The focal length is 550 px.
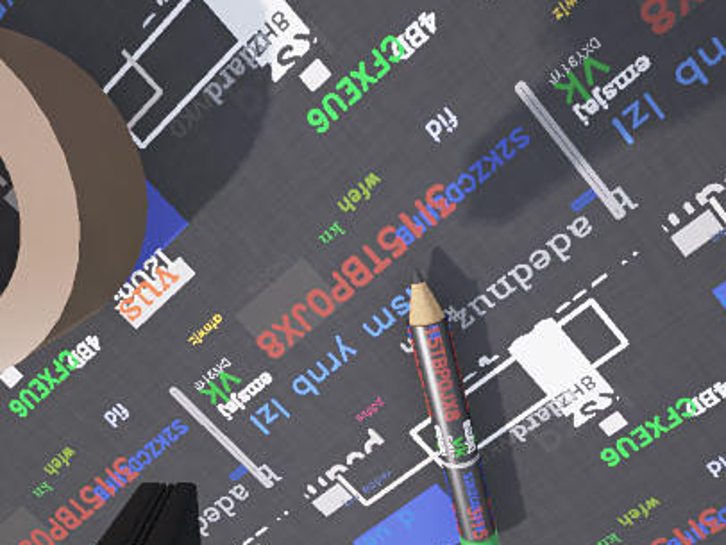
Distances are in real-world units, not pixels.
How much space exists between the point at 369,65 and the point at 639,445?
0.559 ft

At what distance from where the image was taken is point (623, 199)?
0.625ft

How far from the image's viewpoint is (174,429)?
0.214m

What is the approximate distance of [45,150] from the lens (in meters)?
0.142

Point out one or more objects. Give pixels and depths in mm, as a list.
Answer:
- marker (451, 424): 195 mm

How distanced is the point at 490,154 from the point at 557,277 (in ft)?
0.162

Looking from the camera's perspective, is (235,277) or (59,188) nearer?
(59,188)

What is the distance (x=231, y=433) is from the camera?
0.214 meters

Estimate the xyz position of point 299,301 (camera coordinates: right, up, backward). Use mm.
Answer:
(-23, -11, -201)

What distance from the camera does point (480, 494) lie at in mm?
203

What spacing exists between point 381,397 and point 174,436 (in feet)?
0.279

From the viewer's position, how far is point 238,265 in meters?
0.198

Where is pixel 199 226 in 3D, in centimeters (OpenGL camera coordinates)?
(-5.9, 1.7, -19.4)

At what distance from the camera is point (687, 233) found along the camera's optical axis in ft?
0.633

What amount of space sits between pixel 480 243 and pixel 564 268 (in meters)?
0.031

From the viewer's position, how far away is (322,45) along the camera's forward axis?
0.591 feet
